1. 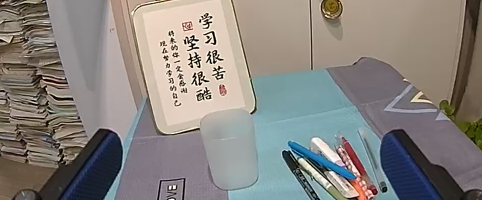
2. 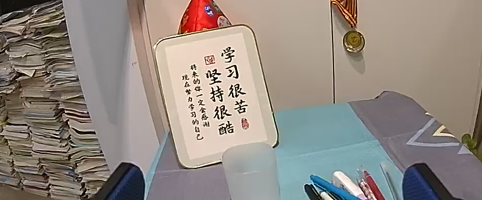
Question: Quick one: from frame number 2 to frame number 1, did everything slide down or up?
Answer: up

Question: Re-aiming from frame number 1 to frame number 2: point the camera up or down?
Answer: up

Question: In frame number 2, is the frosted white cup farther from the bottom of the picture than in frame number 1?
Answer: no

